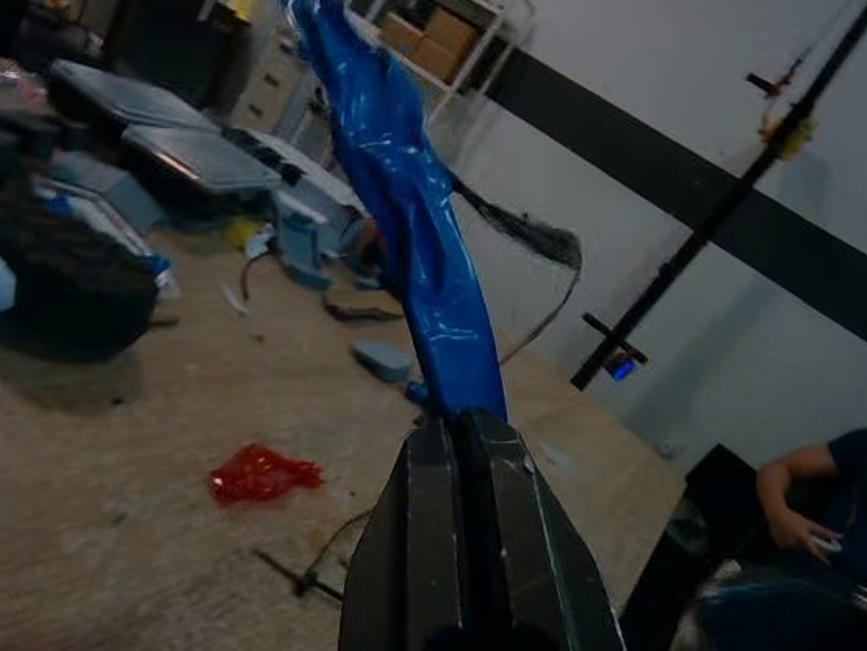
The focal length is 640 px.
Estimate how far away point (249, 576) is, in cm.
25.9
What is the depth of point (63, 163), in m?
0.431
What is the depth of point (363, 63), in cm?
14.3
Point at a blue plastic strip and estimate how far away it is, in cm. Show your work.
Location: (387, 157)
Edge pixels: (368, 208), (448, 178)
Size in the image = sqrt((448 - 368)**2 + (208 - 178)**2) = 85 px
True size ~ 1.8 cm
Depth = focal length * true size / size in the image = 640 * 1.8 / 85 = 13.6 cm
